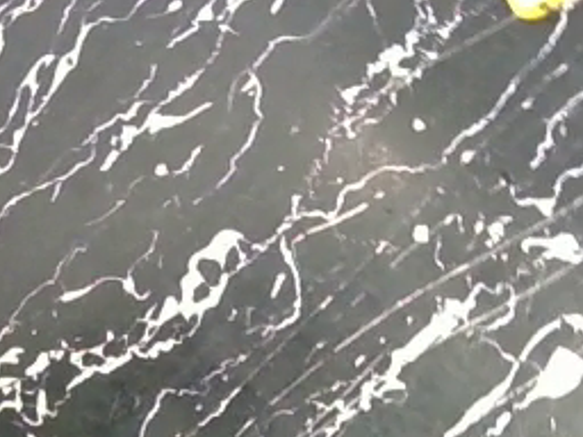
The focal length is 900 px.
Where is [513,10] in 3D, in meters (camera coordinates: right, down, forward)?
(0.091, -0.084, 0.386)

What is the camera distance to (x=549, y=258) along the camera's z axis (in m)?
0.342

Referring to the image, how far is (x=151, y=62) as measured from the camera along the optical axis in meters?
0.463

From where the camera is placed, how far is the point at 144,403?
39.1 centimetres

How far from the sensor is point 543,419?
12.59 inches

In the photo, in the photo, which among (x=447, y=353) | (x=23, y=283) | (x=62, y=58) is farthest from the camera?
(x=62, y=58)

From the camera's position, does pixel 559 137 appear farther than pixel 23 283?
No

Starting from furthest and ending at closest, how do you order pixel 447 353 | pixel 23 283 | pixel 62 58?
pixel 62 58 → pixel 23 283 → pixel 447 353

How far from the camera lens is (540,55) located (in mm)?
375

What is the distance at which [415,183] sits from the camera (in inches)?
14.83

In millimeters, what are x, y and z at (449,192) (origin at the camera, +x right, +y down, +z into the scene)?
(64, -10, 369)

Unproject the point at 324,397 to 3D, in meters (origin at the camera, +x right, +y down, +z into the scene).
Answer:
(0.013, 0.073, 0.358)

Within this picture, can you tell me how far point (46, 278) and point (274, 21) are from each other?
16.6 cm

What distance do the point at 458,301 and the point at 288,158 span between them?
10.6 cm

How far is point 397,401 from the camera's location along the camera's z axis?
344 mm

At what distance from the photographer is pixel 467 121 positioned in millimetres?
377

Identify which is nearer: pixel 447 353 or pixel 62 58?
pixel 447 353

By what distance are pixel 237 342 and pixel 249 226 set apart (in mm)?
53

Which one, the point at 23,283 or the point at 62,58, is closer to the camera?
the point at 23,283

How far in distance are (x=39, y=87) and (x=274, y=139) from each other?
153 millimetres

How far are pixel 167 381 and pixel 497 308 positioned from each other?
0.482ft

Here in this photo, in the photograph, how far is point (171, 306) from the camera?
0.404m

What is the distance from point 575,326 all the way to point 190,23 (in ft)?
0.804
